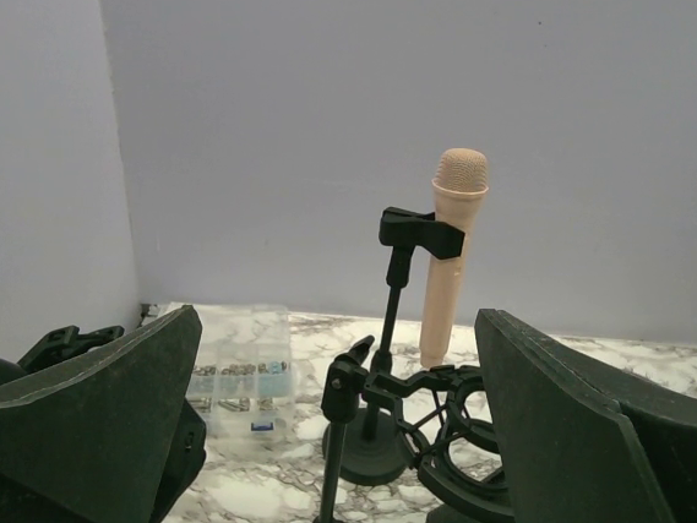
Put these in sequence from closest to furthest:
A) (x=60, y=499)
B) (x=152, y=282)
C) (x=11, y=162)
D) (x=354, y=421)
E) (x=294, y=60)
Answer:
(x=60, y=499) < (x=11, y=162) < (x=354, y=421) < (x=294, y=60) < (x=152, y=282)

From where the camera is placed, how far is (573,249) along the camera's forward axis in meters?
0.79

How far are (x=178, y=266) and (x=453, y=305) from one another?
509 mm

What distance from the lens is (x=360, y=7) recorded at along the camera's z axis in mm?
622

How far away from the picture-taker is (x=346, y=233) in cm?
77.8

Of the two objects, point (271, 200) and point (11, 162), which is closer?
point (11, 162)

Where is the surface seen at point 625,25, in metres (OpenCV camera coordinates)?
(0.371, -0.317, 0.627)

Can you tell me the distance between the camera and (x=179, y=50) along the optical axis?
0.65m

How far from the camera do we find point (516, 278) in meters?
0.81

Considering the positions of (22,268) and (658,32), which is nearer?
(22,268)

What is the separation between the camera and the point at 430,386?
0.27 metres

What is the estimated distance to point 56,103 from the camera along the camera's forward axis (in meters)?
0.54

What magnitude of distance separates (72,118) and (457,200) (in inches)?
18.38

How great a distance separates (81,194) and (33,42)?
0.597 ft

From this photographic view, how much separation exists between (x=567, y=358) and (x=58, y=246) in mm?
601

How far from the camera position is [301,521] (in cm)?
50.5

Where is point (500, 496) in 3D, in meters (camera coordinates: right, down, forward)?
(0.073, 0.113, 0.226)

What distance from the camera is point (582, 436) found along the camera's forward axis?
7.7 centimetres

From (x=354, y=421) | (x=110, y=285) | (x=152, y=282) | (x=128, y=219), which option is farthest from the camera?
(x=152, y=282)

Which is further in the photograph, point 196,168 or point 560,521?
point 196,168

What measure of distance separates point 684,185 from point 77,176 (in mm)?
872

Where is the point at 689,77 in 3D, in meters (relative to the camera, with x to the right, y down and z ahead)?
(0.480, -0.259, 0.657)

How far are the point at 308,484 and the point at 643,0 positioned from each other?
0.74 meters
